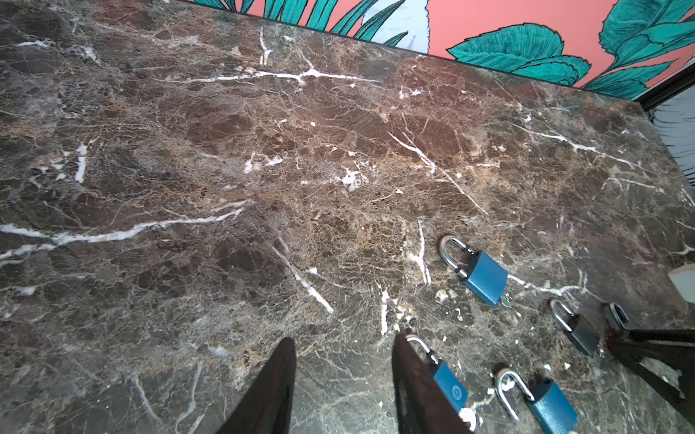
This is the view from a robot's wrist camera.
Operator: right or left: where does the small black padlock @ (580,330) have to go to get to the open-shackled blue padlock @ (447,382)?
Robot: Left
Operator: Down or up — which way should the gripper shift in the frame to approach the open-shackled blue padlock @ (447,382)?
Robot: Down
